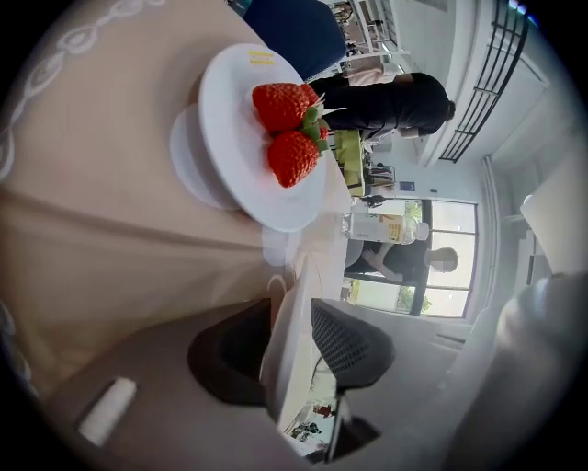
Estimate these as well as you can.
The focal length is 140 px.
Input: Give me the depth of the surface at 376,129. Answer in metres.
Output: The surface at 376,129 sits about 0.917 m away.
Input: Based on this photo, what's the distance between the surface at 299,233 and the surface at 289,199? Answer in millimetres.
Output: Around 44 mm, point to point.
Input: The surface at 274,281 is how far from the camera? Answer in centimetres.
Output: About 10.9 cm from the camera.
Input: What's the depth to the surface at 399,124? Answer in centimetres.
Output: Roughly 75.8 cm from the viewpoint.
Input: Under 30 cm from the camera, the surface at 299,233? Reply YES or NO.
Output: YES
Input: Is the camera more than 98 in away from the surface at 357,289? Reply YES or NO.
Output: YES
